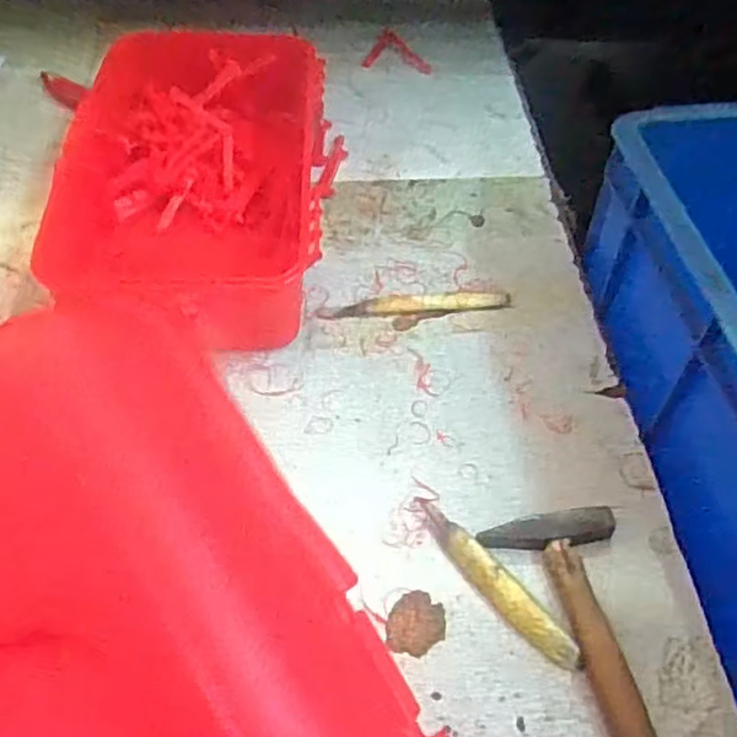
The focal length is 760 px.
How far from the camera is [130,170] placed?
2.262 feet

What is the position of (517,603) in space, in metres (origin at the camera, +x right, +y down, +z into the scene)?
(0.092, 0.145, 0.470)

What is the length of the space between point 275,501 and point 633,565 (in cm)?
31.1

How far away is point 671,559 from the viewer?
499 mm

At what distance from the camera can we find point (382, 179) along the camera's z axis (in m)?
0.754

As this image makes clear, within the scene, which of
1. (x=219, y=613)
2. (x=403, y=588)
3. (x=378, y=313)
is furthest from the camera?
(x=378, y=313)

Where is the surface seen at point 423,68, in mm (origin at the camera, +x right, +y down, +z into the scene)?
(64, -349, 884)

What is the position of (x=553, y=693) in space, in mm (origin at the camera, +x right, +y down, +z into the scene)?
(108, 190, 448)

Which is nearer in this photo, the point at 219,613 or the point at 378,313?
the point at 219,613

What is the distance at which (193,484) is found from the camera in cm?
25.6

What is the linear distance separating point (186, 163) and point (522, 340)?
34.9 cm

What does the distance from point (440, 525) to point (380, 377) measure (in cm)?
13.9

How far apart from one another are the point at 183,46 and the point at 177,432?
0.605 m

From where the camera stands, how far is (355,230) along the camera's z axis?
2.315 feet

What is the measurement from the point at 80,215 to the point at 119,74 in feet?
0.683

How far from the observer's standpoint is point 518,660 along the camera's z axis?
46.0cm

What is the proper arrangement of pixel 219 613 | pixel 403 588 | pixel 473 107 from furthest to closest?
pixel 473 107 > pixel 403 588 > pixel 219 613

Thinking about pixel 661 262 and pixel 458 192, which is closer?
pixel 661 262

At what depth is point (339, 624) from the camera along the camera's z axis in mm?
272

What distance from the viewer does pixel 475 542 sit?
0.492 metres

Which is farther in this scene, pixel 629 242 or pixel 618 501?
pixel 629 242

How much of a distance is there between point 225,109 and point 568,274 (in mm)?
381

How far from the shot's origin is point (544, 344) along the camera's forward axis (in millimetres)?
621
